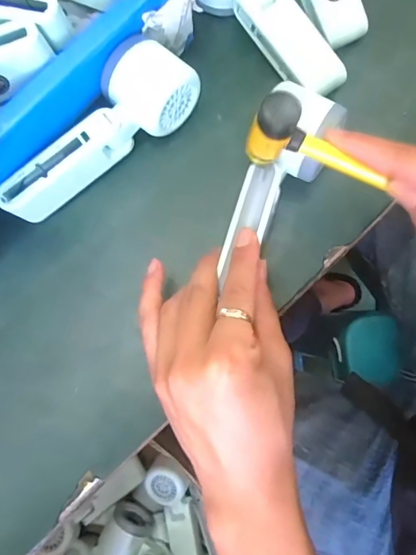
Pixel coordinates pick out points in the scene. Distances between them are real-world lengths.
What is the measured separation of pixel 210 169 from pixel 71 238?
12.0 cm

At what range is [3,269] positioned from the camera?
0.35 metres

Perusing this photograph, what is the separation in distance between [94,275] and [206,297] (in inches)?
4.31

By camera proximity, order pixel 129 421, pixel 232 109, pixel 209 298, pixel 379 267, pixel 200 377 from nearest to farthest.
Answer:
pixel 200 377 → pixel 209 298 → pixel 129 421 → pixel 232 109 → pixel 379 267

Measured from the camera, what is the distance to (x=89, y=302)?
1.139ft

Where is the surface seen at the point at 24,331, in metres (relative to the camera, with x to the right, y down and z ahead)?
(-0.132, 0.037, 0.349)

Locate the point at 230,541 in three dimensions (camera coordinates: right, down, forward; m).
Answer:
(0.014, 0.148, 0.276)

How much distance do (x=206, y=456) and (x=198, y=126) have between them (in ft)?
0.80

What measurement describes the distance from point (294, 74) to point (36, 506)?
14.13 inches

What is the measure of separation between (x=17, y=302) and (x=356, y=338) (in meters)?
0.45

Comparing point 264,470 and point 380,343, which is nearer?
point 264,470

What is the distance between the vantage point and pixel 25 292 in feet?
1.15

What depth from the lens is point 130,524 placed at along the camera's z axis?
0.65 metres

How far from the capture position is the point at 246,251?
0.29 meters

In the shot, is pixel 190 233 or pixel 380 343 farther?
pixel 380 343

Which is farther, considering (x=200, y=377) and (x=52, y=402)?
(x=52, y=402)

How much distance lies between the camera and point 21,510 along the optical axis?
33.1 cm

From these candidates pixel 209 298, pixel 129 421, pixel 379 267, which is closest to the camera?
pixel 209 298

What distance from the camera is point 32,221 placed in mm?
358

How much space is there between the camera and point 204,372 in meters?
0.25

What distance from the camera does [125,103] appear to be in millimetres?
333

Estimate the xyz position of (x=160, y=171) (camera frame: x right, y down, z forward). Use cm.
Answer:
(-3.7, -8.6, 36.5)

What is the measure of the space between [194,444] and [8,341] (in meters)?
0.16
